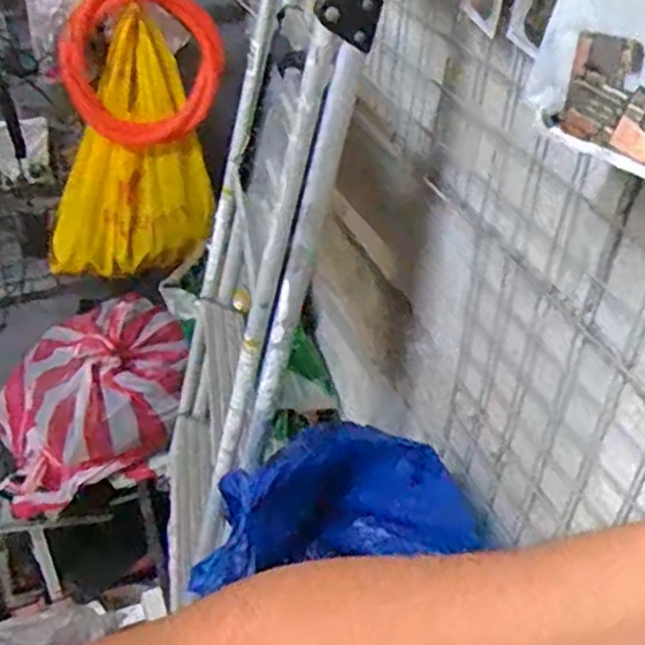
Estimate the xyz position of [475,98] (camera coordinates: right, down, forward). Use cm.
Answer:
(15.3, -22.6, 76.5)

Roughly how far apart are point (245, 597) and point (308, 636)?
1.53 inches

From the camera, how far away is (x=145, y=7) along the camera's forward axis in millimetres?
1180

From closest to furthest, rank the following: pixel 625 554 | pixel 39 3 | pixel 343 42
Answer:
pixel 625 554 < pixel 343 42 < pixel 39 3

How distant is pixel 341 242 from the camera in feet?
3.946

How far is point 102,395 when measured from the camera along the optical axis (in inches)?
52.17

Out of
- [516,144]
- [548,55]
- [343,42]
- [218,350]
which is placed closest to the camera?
[548,55]

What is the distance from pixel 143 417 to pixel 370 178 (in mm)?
596

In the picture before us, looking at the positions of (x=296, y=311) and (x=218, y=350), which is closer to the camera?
(x=296, y=311)

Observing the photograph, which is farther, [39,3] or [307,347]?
[307,347]

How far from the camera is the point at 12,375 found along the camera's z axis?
150.5 cm

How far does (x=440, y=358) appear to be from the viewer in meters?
0.975

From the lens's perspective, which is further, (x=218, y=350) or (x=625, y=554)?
(x=218, y=350)

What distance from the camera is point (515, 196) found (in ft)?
2.473

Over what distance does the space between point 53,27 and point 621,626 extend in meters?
1.124

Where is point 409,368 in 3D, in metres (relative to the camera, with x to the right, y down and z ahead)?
(0.118, 0.062, 1.049)

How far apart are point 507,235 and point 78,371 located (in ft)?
2.741

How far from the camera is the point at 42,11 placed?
3.694ft

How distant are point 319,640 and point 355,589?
2.6 centimetres

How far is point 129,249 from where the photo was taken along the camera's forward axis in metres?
1.352

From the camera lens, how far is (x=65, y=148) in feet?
4.320

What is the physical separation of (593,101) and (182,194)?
3.175 feet

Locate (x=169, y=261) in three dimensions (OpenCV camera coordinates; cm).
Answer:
(-28.5, -11.5, 139.6)
